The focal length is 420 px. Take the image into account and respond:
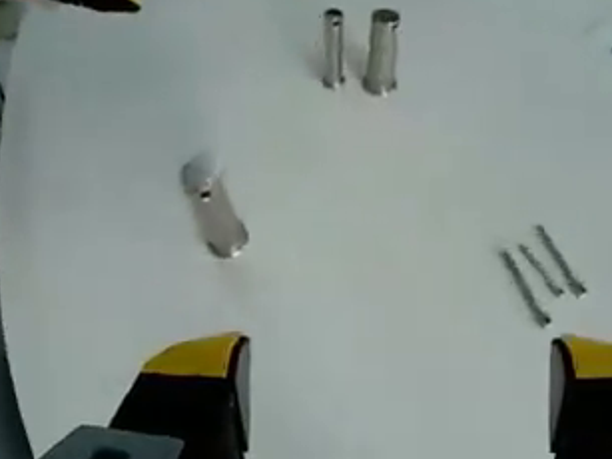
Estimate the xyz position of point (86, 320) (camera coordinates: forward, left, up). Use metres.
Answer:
(0.226, 0.132, -0.058)

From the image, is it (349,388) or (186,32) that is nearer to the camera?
(349,388)

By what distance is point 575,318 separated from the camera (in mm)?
205

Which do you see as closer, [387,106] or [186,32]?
[387,106]

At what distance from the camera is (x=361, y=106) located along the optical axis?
0.963ft

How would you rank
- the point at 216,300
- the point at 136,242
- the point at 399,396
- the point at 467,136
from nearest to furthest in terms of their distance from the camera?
1. the point at 399,396
2. the point at 216,300
3. the point at 136,242
4. the point at 467,136

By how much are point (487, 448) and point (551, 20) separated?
40.2 cm

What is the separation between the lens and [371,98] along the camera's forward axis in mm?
298

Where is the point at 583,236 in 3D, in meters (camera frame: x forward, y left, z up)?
(0.229, -0.174, -0.011)

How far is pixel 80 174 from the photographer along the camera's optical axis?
27.9 centimetres

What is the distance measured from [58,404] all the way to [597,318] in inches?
12.38

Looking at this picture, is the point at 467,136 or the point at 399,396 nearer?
the point at 399,396

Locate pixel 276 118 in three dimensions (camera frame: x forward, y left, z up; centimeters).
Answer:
(29.3, 2.2, 7.7)

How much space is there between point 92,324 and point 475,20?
0.404m

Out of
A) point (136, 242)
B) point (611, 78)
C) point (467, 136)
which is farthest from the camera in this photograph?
point (611, 78)

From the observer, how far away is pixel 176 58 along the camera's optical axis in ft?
1.098

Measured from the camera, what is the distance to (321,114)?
292 millimetres

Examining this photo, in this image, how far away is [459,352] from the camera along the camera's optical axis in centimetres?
20.5

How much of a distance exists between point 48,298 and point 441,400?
0.774 feet

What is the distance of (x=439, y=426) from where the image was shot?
0.617 ft

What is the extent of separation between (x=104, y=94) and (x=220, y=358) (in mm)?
302

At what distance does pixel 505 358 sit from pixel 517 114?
0.610 ft

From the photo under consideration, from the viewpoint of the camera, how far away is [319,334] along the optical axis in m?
0.218
